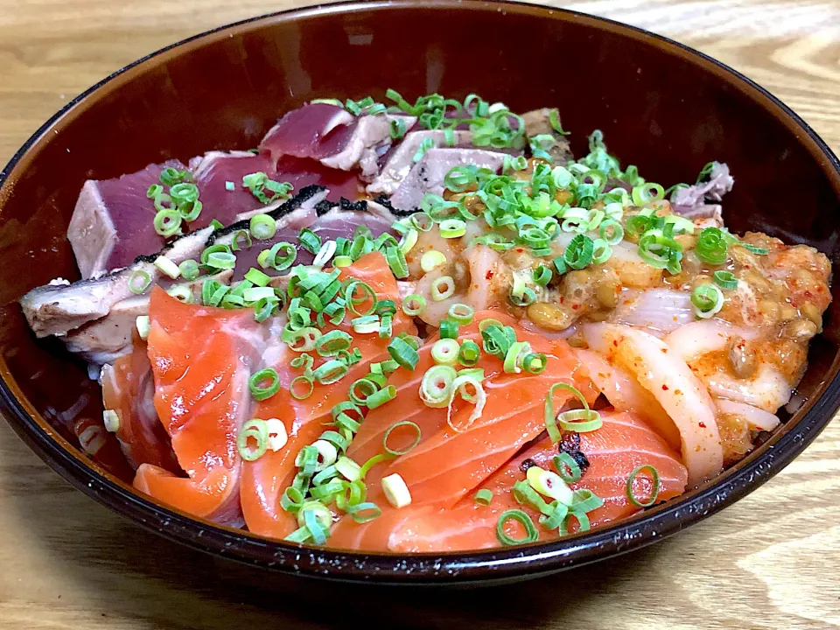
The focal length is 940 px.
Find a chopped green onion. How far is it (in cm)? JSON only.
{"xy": [569, 416], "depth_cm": 19.6}
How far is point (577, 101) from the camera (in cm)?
28.1
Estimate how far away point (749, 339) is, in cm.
20.8
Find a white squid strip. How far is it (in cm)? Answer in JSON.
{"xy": [667, 390], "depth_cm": 19.8}
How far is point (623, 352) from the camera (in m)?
0.205
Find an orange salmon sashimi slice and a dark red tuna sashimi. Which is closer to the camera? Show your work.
Orange salmon sashimi slice: at (482, 521), depth ≈ 18.4 cm
Dark red tuna sashimi: at (319, 227), depth ≈ 24.0 cm
Depths: 18.4 < 24.0
Closer: orange salmon sashimi slice
